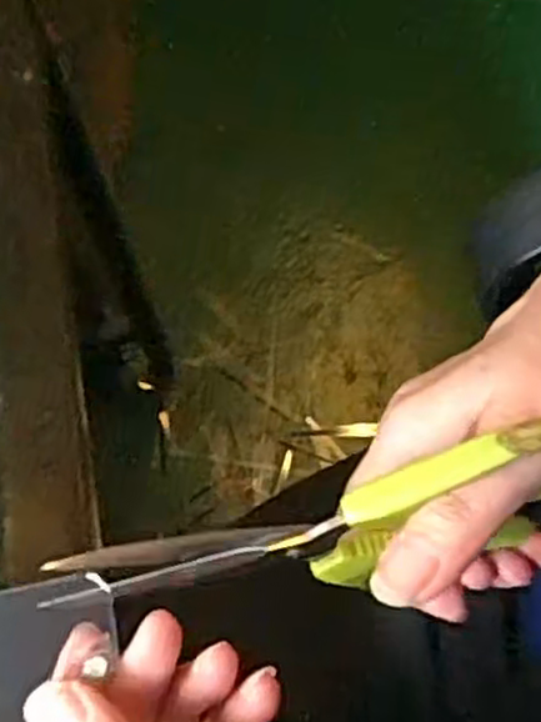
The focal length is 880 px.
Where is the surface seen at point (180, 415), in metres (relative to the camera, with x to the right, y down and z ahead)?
(-0.109, 0.063, 1.094)

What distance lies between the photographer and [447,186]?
120.5 centimetres

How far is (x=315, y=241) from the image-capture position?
1.19 meters

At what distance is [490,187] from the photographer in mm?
1204

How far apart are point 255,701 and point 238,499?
0.81 m

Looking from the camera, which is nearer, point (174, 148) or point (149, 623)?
point (149, 623)

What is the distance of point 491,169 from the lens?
1.25 metres

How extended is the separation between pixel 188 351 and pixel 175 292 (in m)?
0.08

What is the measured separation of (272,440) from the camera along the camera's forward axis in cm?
109.1

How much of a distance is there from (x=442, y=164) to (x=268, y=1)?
0.34m

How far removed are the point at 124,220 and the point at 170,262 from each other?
0.08 m

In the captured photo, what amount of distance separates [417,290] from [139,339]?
37.9 centimetres

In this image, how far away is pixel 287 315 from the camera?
1162mm

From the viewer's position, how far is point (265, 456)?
1084 millimetres

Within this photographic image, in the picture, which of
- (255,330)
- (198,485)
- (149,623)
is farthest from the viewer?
(255,330)

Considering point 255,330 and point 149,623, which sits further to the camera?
point 255,330

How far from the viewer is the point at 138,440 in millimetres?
1064

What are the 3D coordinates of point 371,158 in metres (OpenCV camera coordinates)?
(0.144, -0.290, 1.217)

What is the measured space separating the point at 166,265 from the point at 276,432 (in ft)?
0.86

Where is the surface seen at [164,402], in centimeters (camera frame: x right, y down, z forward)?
(-13.0, 4.8, 110.0)

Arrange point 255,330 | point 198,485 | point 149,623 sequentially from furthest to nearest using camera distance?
point 255,330 > point 198,485 > point 149,623

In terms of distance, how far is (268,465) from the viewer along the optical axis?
108.0 cm

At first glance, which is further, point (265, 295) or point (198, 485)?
point (265, 295)
